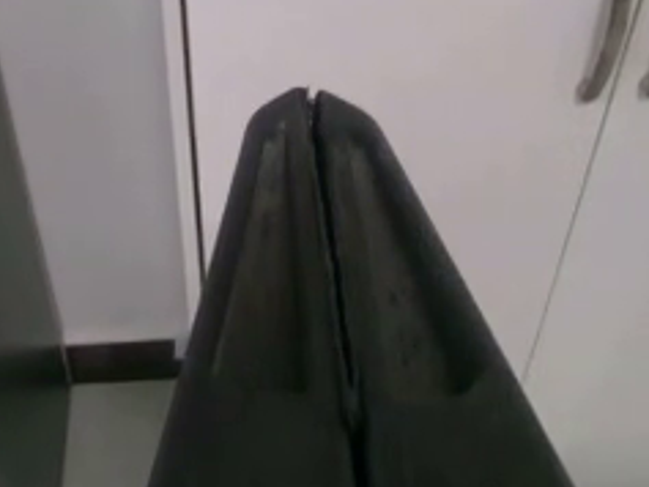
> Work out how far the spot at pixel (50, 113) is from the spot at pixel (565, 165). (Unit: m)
0.509
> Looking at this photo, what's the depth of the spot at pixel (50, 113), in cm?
86.8
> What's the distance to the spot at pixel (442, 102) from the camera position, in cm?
55.7
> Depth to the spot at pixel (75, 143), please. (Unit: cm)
89.7
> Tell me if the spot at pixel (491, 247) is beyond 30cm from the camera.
yes
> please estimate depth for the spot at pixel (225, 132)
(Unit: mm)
543
